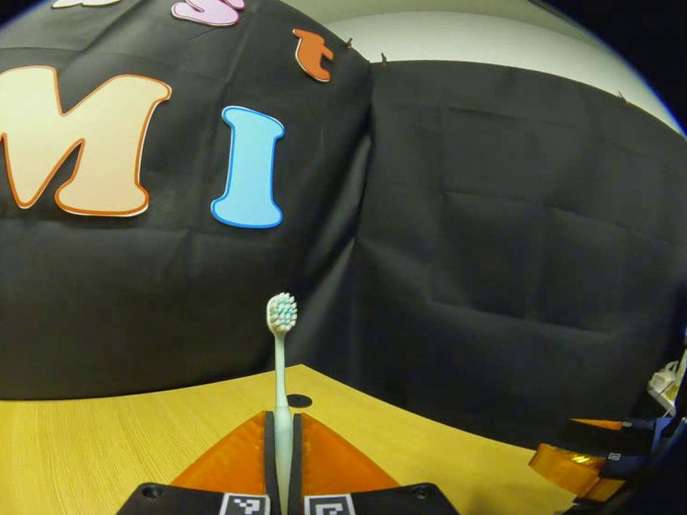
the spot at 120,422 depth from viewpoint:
25.6 centimeters.
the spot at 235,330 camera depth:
51.3 centimeters.
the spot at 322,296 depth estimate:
72.7 centimeters.
